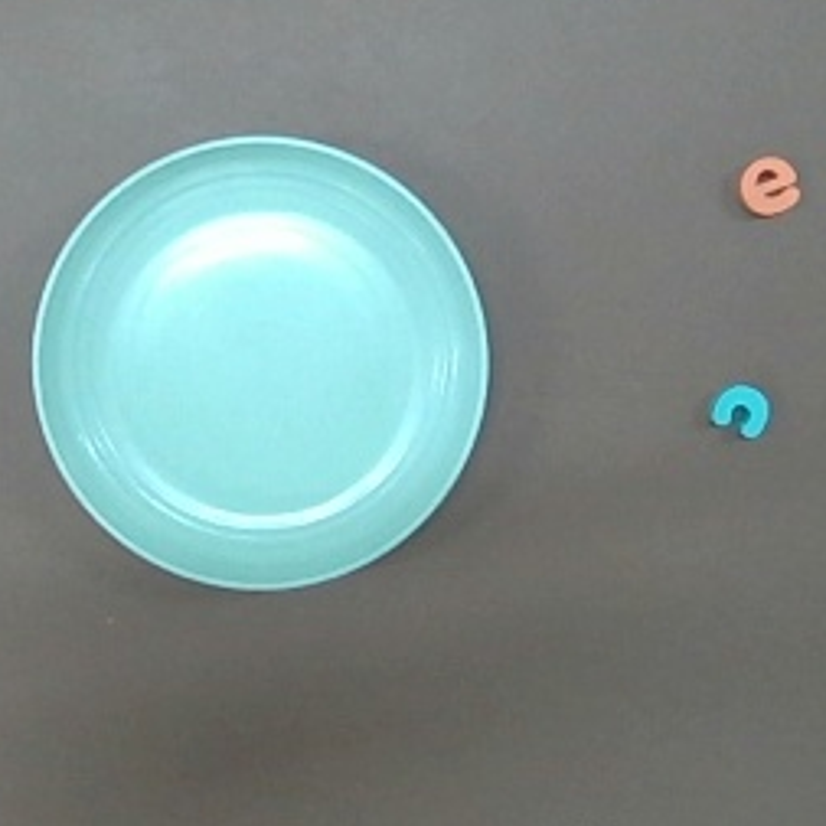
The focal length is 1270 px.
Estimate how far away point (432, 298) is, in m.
0.555
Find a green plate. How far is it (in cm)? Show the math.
Location: (262, 354)
Endpoints: (101, 522), (419, 203)
Size in pixels = √((419 − 101)² + (522 − 203)²) = 450 px
Physical size ≈ 19.6 cm
Distance = focal length × physical size / size in pixels = 1270 × 19.6 / 450 = 55.3 cm
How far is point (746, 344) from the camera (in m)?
0.569
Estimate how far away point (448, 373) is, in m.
0.557
